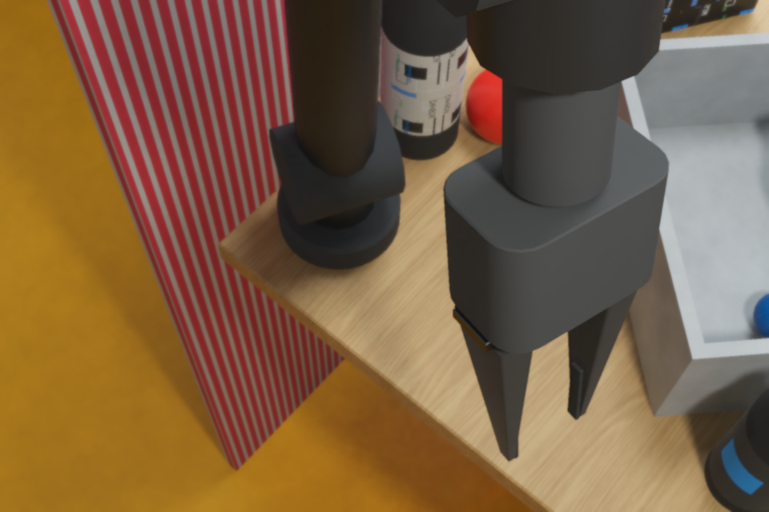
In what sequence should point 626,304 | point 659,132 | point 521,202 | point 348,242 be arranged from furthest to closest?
point 659,132
point 348,242
point 626,304
point 521,202

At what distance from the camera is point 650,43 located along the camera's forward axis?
12.93 inches

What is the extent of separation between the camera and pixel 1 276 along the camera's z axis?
1898 mm

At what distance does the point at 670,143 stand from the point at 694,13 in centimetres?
15.5

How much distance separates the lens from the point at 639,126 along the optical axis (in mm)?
852

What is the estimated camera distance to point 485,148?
986mm

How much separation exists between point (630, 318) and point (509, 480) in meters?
0.183

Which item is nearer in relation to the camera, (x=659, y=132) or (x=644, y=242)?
(x=644, y=242)

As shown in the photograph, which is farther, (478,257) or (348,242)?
(348,242)

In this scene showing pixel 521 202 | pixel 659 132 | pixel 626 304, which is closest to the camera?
pixel 521 202

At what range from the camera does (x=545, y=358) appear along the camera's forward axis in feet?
2.887

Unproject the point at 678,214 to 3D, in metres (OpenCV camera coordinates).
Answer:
(0.271, -0.038, 0.948)

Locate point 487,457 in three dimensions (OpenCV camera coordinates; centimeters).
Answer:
(8.4, 16.4, 83.7)

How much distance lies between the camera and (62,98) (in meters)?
2.099

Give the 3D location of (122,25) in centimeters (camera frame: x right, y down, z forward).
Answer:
(-20.8, -18.3, 81.7)

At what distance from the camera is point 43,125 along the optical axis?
206.6cm

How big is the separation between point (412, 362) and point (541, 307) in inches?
19.11

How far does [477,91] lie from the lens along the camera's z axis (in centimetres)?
94.6

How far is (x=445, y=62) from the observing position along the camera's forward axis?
859 mm

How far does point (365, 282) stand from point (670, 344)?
269 millimetres

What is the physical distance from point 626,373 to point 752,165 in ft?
0.839

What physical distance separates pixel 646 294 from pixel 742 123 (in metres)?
0.256
